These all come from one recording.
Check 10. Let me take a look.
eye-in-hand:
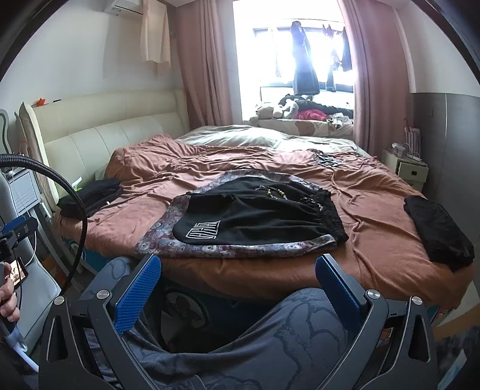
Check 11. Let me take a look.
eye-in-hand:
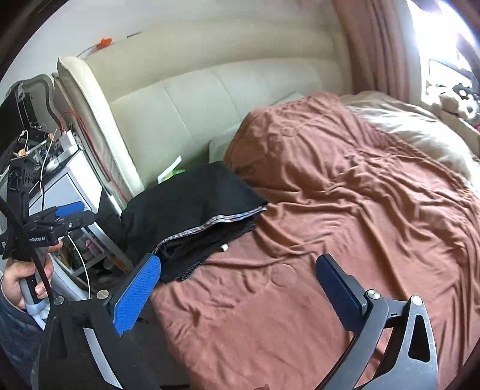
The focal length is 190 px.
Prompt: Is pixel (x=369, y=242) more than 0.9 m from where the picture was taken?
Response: no

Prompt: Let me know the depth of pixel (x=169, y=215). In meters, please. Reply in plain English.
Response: As far as I can tell, pixel (x=169, y=215) is 0.486 m from the camera.

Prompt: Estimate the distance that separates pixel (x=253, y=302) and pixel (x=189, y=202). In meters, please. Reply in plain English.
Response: The Euclidean distance from pixel (x=253, y=302) to pixel (x=189, y=202) measures 0.304 m.

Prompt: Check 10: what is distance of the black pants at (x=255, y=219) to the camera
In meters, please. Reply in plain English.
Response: The distance between the lens and the black pants at (x=255, y=219) is 0.428 m.

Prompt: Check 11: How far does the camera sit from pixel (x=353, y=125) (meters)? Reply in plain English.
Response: The depth of pixel (x=353, y=125) is 0.557 m.

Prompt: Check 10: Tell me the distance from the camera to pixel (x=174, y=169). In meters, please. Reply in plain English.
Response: Pixel (x=174, y=169) lies at roughly 0.878 m from the camera.

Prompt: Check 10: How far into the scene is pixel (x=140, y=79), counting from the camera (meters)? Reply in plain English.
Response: The z-distance from the camera to pixel (x=140, y=79) is 1.224 m.

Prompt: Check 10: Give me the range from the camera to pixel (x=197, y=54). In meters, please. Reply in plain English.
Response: The range from the camera to pixel (x=197, y=54) is 1.478 m.

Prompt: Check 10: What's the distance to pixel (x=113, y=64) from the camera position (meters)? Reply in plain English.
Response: From the lens, pixel (x=113, y=64) is about 0.929 m away.

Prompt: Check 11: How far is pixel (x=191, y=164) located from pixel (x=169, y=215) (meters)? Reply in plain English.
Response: The distance of pixel (x=191, y=164) from pixel (x=169, y=215) is about 0.467 m.

